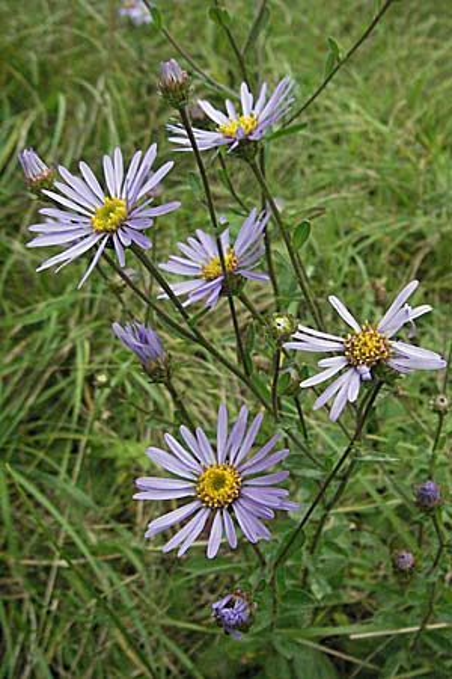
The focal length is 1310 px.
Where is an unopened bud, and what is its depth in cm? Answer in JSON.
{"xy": [235, 613], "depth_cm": 30.7}
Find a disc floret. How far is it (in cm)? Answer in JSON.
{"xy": [219, 485], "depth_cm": 31.8}
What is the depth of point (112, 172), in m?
0.324
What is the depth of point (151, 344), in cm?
31.0
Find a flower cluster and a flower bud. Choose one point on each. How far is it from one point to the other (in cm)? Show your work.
Flower cluster: pixel (217, 485), depth ≈ 31.8 cm
Flower bud: pixel (145, 349), depth ≈ 30.9 cm
Difference in the image plane ≈ 3.7 cm
Depth difference = 31.8 - 30.9 = 0.9 cm
Total distance = √(difference in the image plane² + depth difference²) = √(3.7² + 0.9²) = 3.8 cm
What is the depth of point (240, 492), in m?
0.317
